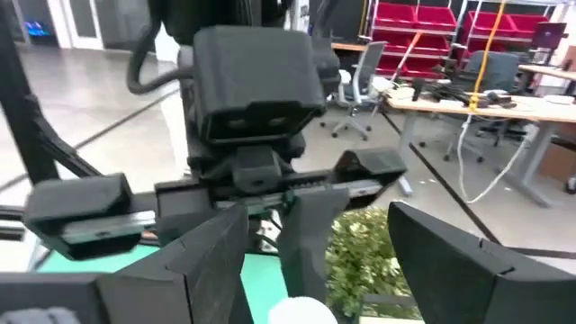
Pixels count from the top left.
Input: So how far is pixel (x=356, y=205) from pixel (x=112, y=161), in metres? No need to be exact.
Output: 2.82 metres
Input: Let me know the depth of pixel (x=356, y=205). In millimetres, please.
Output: 191 millimetres
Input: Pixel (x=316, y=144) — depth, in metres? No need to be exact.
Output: 3.18 metres
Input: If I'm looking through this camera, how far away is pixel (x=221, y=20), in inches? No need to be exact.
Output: 6 inches
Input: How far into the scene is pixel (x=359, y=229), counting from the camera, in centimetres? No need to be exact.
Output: 36 centimetres
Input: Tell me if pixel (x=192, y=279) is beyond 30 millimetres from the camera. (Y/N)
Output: Y
